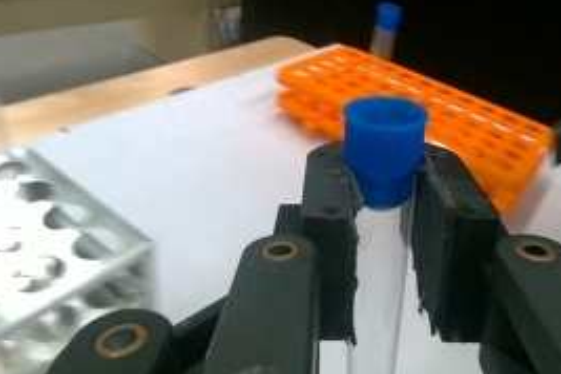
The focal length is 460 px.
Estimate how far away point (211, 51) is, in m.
1.915
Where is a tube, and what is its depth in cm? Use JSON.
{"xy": [385, 129], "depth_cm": 9.2}
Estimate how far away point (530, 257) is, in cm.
7.2
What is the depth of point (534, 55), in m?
1.045
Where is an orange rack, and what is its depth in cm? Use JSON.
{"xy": [501, 141], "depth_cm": 38.0}
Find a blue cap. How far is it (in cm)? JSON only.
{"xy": [383, 167], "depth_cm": 9.6}
